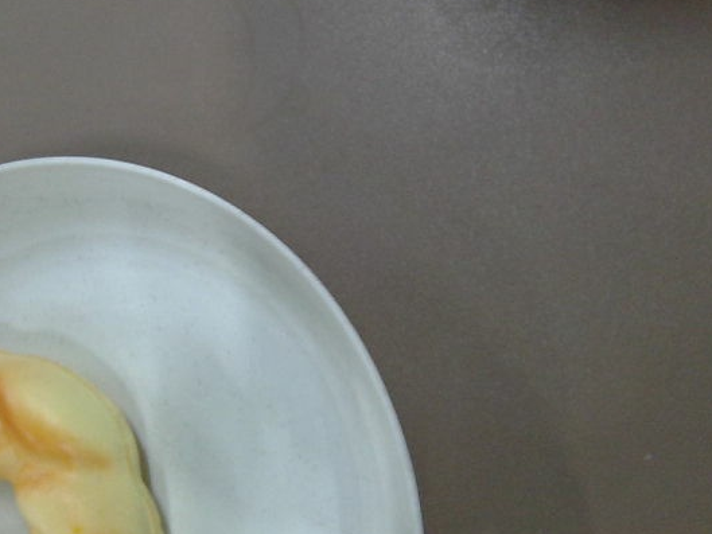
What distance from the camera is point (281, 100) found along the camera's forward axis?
18.1 cm

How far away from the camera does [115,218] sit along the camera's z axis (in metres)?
0.170

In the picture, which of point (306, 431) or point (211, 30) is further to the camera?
point (211, 30)

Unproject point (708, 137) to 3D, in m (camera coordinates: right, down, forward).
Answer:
(0.089, -0.033, 0.158)

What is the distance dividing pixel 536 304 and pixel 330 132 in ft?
0.244

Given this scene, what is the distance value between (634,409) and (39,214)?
166 mm

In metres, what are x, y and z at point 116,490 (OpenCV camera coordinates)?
(-0.060, 0.056, 0.157)

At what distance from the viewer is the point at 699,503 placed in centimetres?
15.4

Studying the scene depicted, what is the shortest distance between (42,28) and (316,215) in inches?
4.48

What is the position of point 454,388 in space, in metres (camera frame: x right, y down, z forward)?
(0.026, 0.032, 0.166)

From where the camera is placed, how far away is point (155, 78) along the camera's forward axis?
19.0 cm

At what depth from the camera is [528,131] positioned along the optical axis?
16.7 centimetres

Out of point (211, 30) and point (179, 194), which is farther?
point (211, 30)

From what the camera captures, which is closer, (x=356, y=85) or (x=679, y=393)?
(x=679, y=393)

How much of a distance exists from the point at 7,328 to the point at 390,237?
0.378 feet

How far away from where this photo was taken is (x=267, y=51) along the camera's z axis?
18.3 cm

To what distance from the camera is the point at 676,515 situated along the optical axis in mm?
154

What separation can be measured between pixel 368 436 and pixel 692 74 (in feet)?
0.407

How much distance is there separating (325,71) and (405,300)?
0.070 meters

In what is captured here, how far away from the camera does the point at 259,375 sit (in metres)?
0.166

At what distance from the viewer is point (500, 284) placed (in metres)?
0.166
